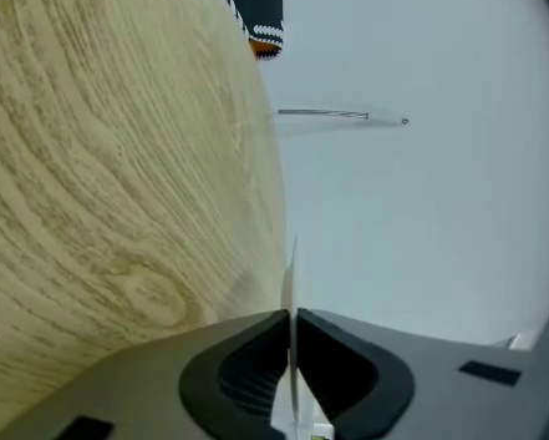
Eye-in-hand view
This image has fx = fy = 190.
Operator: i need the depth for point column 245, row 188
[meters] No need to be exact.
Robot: Approx. 0.23 meters.
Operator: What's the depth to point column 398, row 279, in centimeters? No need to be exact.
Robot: Approx. 71 centimeters.
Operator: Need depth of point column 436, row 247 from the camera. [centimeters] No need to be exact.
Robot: Approx. 64 centimeters.
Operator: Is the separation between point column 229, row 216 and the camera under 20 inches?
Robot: Yes.
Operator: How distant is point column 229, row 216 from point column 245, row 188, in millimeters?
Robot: Approx. 56 millimeters.
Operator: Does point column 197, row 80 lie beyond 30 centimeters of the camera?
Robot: No.
